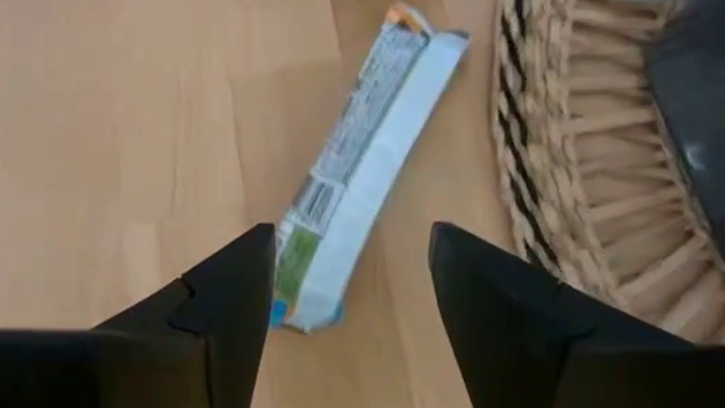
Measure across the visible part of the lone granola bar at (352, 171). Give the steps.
Actual size ≈ 2.6 cm
Endpoints: (319, 156), (390, 189)
Apparent size = √((390 - 319)² + (189 - 156)²) = 78 px
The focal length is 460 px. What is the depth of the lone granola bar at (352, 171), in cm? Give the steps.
Depth = focal length × actual size / apparent size = 460 × 2.6 / 78 = 15.3 cm
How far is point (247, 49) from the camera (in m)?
0.185
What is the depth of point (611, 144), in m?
0.172
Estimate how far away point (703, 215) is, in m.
0.162
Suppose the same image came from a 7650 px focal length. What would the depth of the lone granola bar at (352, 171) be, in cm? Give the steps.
Depth = focal length × actual size / apparent size = 7650 × 2.6 / 78 = 255.0 cm
